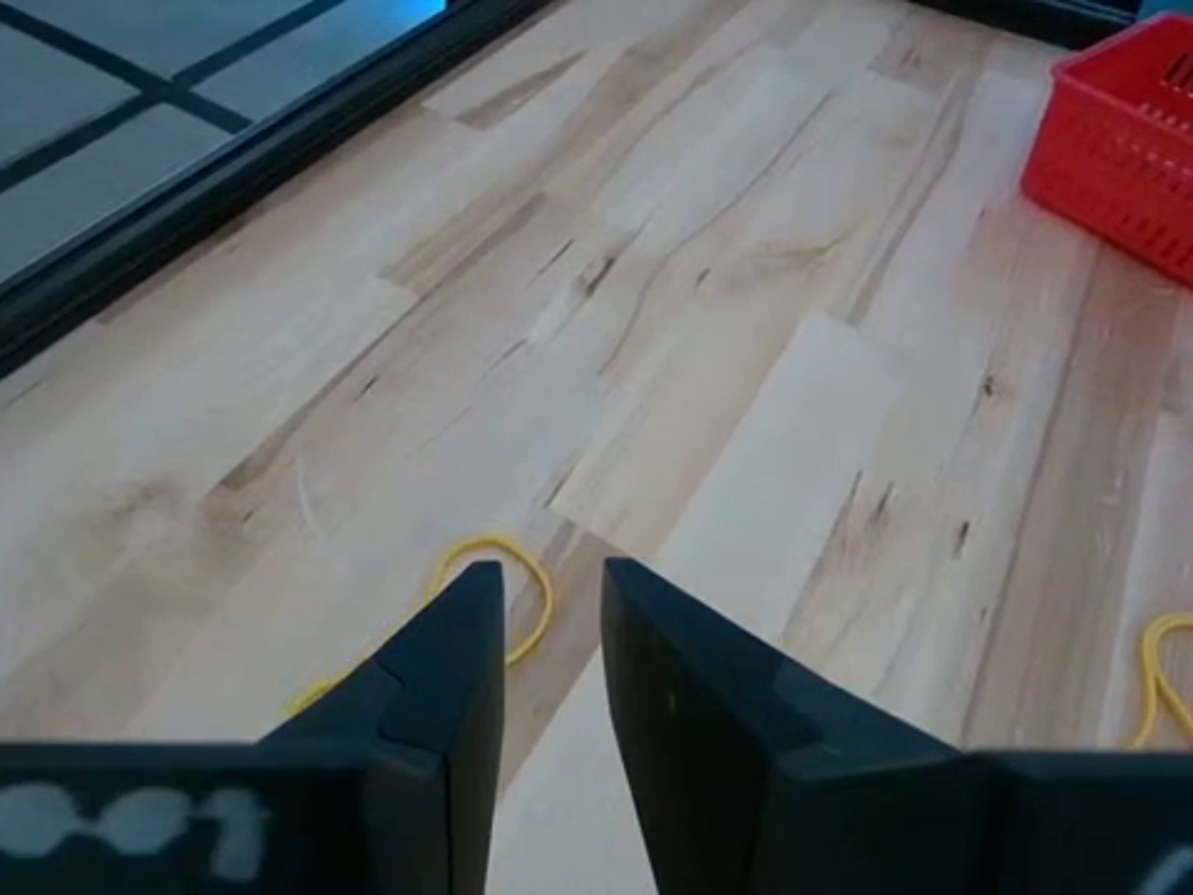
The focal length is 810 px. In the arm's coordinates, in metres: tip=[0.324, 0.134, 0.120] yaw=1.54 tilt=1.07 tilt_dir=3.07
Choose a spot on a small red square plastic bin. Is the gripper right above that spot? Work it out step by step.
Small red square plastic bin: pixel (1154, 162)
Going straight down, the gripper lands at: (495, 857)
Error right in the picture: about 0.275 m
Error up in the picture: about 0.259 m
Picture right, in the arm's axes = (cos(yaw), sin(yaw)) = (cos(1.54), sin(1.54)) = (0.031, 1.000)
Picture up, in the arm's axes = (-sin(yaw), cos(yaw)) = (-1.000, 0.031)
Move = error right * picture right + error up * picture up = 0.275 * (0.031, 1.000) + 0.259 * (-1.000, 0.031) = (-0.250, 0.283) m
Target = tip + move = (0.324, 0.134) + (-0.250, 0.283) = (0.074, 0.417) m
Length of the move = sqrt((-0.250)^2 + 0.283^2) = 0.378 m
Lined up (within 0.02 m)? 0.378 >= 0.02, so no
